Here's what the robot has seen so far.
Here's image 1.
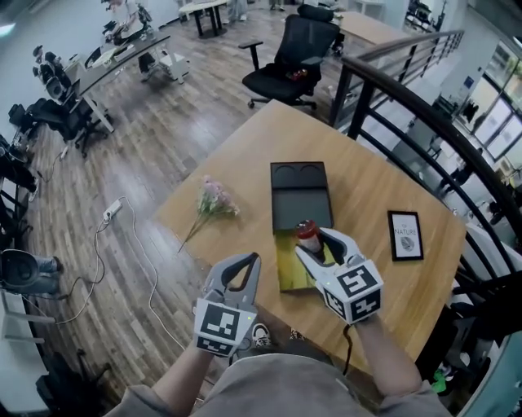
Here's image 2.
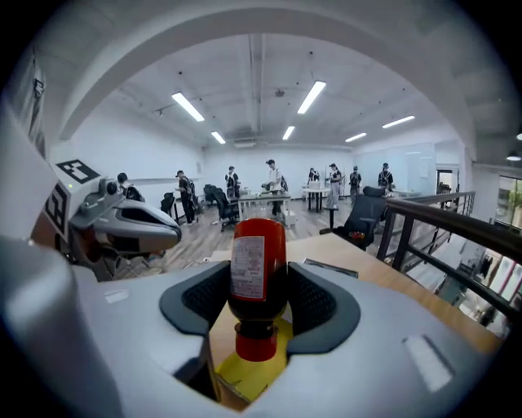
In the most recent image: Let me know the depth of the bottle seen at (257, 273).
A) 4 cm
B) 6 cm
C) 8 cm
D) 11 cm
C)
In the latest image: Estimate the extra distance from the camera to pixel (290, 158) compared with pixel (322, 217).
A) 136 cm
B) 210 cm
B)
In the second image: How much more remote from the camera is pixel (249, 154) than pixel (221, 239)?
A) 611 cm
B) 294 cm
B)
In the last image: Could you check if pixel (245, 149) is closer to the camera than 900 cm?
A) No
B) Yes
B)
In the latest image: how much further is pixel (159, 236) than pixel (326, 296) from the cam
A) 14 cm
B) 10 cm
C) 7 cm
C)
